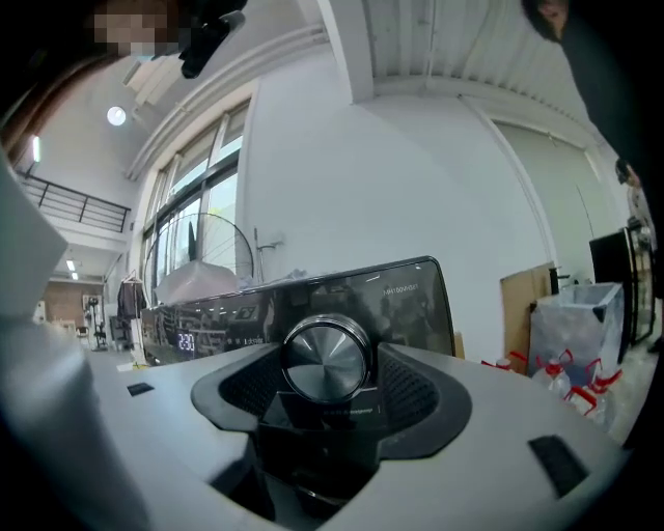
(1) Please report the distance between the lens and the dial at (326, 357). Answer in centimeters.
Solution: 9.1
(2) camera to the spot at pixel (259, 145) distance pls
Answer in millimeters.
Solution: 1136
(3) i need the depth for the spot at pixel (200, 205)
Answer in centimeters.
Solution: 154.6
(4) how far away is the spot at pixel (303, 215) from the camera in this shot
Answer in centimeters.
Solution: 95.9
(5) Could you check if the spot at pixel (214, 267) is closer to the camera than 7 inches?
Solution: No.
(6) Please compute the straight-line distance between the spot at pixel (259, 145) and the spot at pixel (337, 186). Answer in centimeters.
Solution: 91.5
